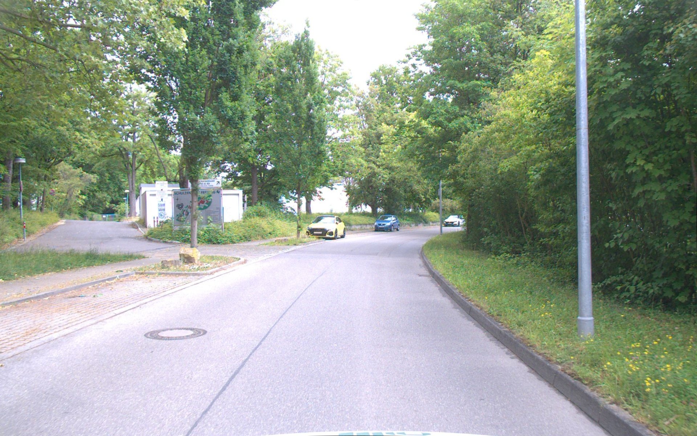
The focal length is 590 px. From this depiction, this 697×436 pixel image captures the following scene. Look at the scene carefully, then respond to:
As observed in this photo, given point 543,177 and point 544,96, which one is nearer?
point 544,96

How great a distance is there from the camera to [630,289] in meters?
10.2

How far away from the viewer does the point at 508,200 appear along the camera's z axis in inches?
752

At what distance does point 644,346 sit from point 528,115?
22.8 feet

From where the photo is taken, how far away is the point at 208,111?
16.2m

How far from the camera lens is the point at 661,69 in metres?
7.38

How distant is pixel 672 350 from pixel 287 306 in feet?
20.8

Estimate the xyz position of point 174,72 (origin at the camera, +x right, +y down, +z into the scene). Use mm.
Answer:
(-4836, -3643, 15814)

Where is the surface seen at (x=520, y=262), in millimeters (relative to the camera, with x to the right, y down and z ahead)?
(4712, 1281, 16601)

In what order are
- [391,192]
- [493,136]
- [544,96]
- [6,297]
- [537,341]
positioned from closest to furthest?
1. [537,341]
2. [544,96]
3. [6,297]
4. [493,136]
5. [391,192]

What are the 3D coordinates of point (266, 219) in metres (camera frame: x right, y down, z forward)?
(-5.67, 0.33, 38.01)

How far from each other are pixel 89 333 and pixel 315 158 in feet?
80.4

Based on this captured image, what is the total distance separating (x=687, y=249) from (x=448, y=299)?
446 cm

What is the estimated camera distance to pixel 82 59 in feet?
36.5

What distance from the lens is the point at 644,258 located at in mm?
8940

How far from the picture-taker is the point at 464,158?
60.9 ft

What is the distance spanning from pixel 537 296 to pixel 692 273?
2.35 metres

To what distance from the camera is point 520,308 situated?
27.3 feet

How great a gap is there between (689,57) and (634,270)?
395cm

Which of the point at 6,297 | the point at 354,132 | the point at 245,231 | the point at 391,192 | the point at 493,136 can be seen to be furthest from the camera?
the point at 391,192

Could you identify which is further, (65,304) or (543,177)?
(543,177)

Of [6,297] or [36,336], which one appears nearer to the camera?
[36,336]

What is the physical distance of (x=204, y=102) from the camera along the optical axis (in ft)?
52.8
